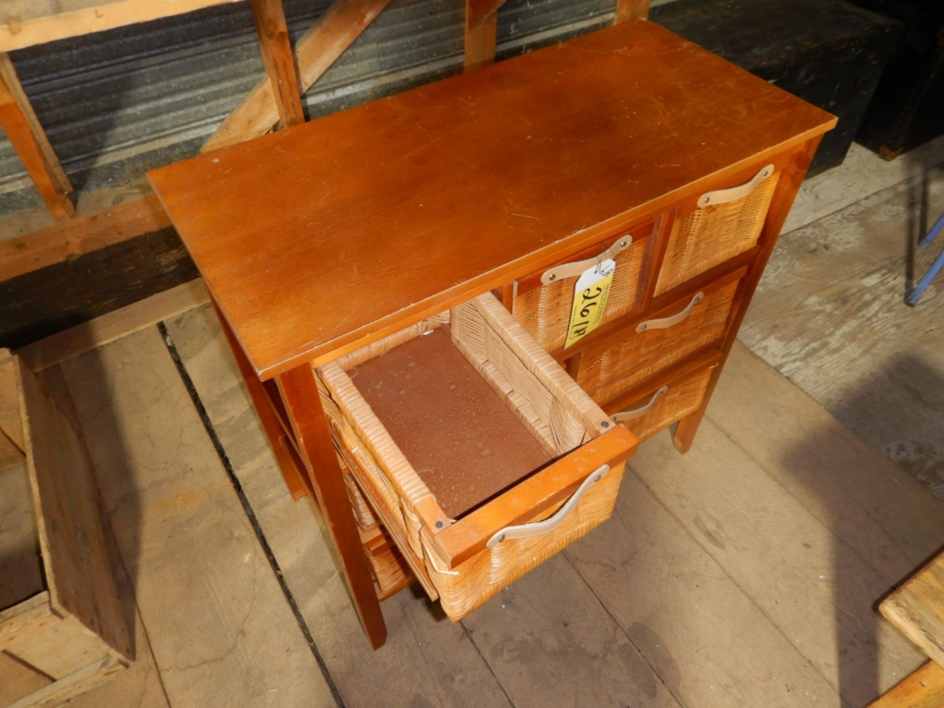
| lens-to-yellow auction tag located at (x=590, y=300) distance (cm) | 122 |
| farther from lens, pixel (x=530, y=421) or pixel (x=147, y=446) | pixel (x=147, y=446) |
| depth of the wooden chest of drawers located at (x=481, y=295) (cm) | 113 |
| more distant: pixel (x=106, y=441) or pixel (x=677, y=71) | pixel (x=106, y=441) |
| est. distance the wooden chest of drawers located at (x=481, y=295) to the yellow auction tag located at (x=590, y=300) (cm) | 17 |
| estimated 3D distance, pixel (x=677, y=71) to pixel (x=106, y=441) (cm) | 112 |
